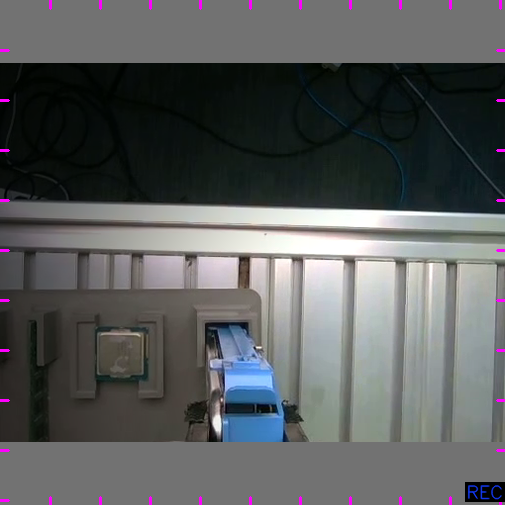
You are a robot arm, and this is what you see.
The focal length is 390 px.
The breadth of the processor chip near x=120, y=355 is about 3.5 centimetres.
